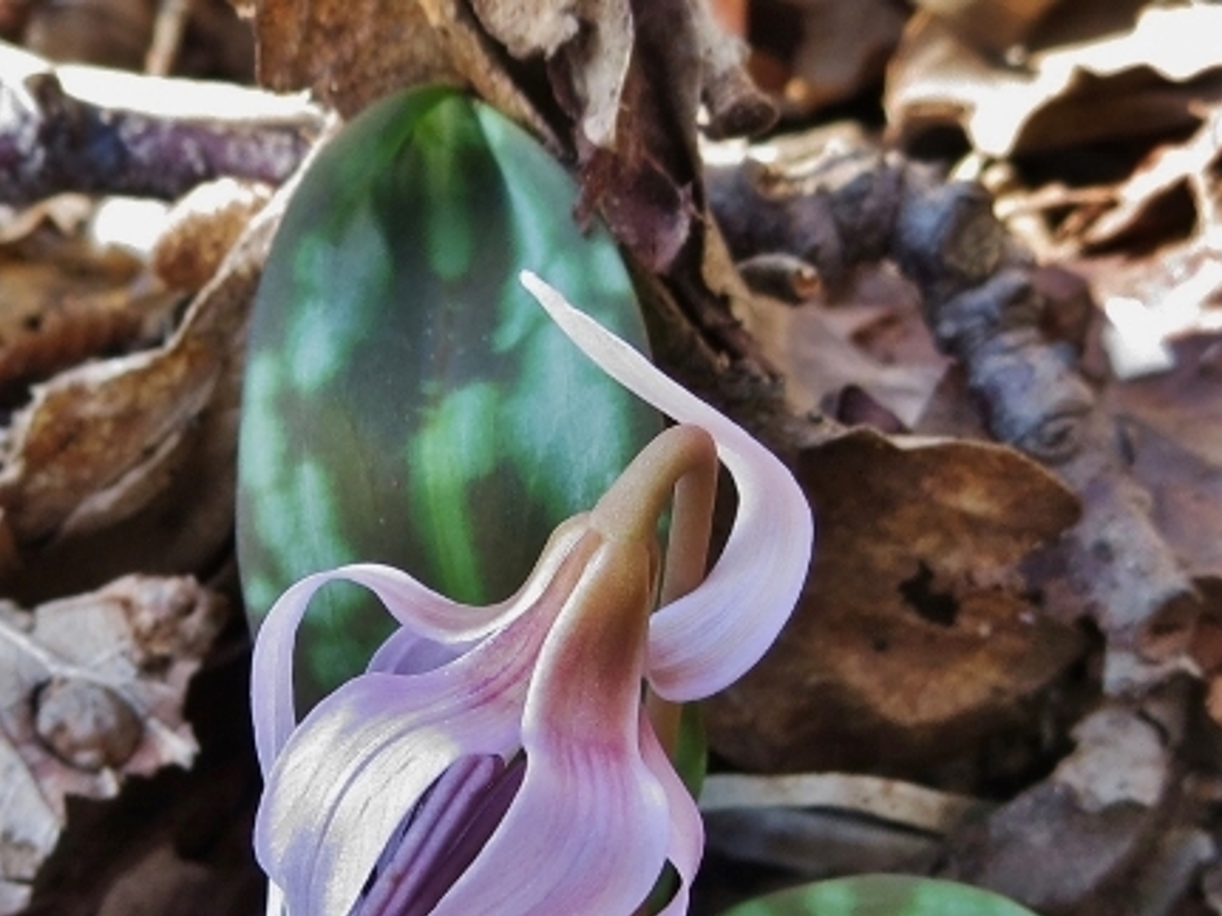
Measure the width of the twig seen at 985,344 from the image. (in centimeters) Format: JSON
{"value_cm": 0.8}
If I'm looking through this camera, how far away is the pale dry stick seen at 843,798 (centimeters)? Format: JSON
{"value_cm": 18.4}
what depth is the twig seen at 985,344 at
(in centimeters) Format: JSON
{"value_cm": 18.9}
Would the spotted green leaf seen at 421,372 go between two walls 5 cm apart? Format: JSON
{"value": true}
